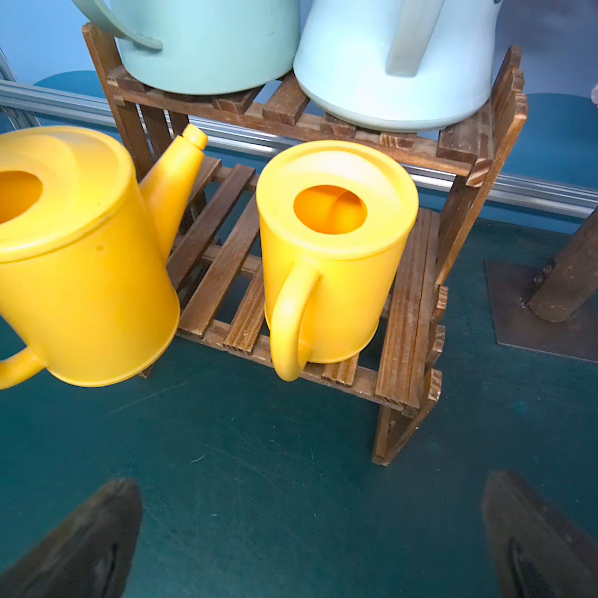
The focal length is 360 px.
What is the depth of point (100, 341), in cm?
20.9
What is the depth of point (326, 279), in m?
0.197
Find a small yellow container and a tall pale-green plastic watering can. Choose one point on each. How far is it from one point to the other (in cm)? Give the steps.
Small yellow container: at (335, 196), depth ≈ 21.7 cm
Tall pale-green plastic watering can: at (197, 47), depth ≈ 23.2 cm
Difference across the image ≈ 12.9 cm
Depth difference = 23.2 - 21.7 = 1.5 cm
Distance = √(difference across the image² + depth difference²) = √(12.9² + 1.5²) = 13.0 cm
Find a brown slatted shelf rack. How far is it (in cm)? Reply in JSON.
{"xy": [470, 151], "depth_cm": 23.2}
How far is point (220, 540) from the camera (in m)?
0.339
